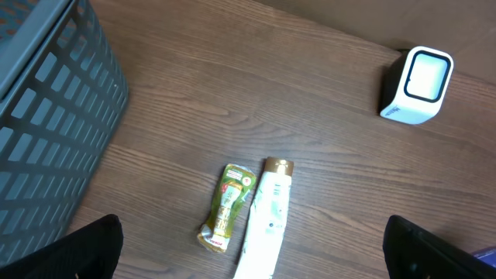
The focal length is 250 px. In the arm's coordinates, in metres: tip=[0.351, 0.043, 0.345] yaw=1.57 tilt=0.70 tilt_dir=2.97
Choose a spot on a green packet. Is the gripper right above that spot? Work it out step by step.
Green packet: pixel (227, 205)
Spot straight below the gripper: (221, 208)
Error right in the image ≈ 0.010 m
Error up in the image ≈ 0.004 m
Image right, in the arm's axes = (cos(yaw), sin(yaw)) = (cos(1.57), sin(1.57)) = (0.001, 1.000)
Image up, in the arm's axes = (-sin(yaw), cos(yaw)) = (-1.000, 0.001)
Move = error right · image right + error up · image up = 0.010 · (0.001, 1.000) + 0.004 · (-1.000, 0.001) = (-0.004, 0.010) m
Goal = tip + move = (0.351, 0.043) + (-0.004, 0.010) = (0.347, 0.053) m
Length of the move = √((-0.004)² + 0.010²) = 0.011 m
Lined up (within 0.02 m)? 0.011 < 0.02, so yes
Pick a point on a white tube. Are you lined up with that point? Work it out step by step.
White tube: pixel (264, 225)
Spot straight below the gripper: (221, 208)
Error right in the image ≈ 0.072 m
Error up in the image ≈ -0.027 m
Image right, in the arm's axes = (cos(yaw), sin(yaw)) = (cos(1.57), sin(1.57)) = (0.001, 1.000)
Image up, in the arm's axes = (-sin(yaw), cos(yaw)) = (-1.000, 0.001)
Move = error right · image right + error up · image up = 0.072 · (0.001, 1.000) + (-0.027) · (-1.000, 0.001) = (0.027, 0.072) m
Goal = tip + move = (0.351, 0.043) + (0.027, 0.072) = (0.378, 0.115) m
Length of the move = √(0.027² + 0.072²) = 0.077 m
Lined up (within 0.02 m)? 0.077 ≥ 0.02, so no
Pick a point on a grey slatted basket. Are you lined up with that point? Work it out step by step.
Grey slatted basket: pixel (46, 116)
Spot straight below the gripper: (221, 208)
Error right in the image ≈ -0.175 m
Error up in the image ≈ 0.089 m
Image right, in the arm's axes = (cos(yaw), sin(yaw)) = (cos(1.57), sin(1.57)) = (0.001, 1.000)
Image up, in the arm's axes = (-sin(yaw), cos(yaw)) = (-1.000, 0.001)
Move = error right · image right + error up · image up = -0.175 · (0.001, 1.000) + 0.089 · (-1.000, 0.001) = (-0.089, -0.175) m
Goal = tip + move = (0.351, 0.043) + (-0.089, -0.175) = (0.262, -0.132) m
Length of the move = √((-0.089)² + (-0.175)²) = 0.196 m
Lined up (within 0.02 m)? 0.196 ≥ 0.02, so no
